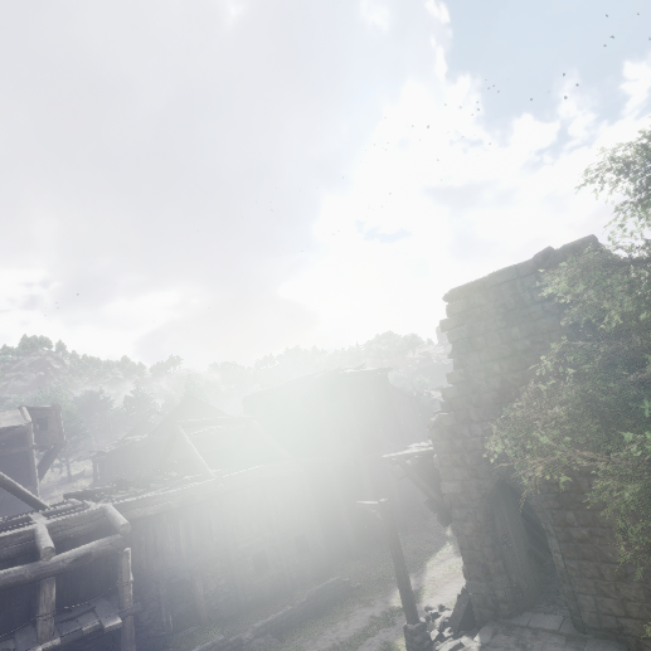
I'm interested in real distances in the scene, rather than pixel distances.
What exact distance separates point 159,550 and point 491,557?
13.0 m

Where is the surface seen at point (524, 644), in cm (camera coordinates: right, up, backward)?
(522, -843, -1046)

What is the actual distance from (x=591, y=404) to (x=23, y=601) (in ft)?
60.0

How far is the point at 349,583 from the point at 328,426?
8574 millimetres

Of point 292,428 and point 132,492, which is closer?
point 132,492

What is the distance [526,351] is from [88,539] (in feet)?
55.8

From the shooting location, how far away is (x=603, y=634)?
32.7 ft

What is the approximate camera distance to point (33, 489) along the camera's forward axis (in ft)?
88.9

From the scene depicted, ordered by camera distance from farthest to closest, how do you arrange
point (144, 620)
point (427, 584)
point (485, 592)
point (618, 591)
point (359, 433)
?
1. point (359, 433)
2. point (427, 584)
3. point (144, 620)
4. point (485, 592)
5. point (618, 591)

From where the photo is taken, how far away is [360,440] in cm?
2582

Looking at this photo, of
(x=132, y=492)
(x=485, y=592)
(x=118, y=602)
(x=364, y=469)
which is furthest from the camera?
(x=364, y=469)

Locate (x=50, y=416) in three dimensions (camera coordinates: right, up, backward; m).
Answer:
(-21.20, -7.20, -30.91)

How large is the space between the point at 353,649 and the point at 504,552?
5.94 meters

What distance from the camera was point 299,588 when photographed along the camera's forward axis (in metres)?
19.3

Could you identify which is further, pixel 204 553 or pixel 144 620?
pixel 204 553

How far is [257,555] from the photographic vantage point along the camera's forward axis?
70.2 ft

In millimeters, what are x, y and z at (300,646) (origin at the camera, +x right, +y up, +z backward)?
(-875, -11254, -13820)

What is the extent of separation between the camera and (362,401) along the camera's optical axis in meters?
30.1

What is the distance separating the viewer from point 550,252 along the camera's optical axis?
10.8m

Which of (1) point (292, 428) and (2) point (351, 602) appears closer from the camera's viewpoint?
(2) point (351, 602)

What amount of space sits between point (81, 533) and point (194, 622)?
635 centimetres

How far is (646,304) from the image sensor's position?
5.29 metres

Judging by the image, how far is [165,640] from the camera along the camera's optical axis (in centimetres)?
1566
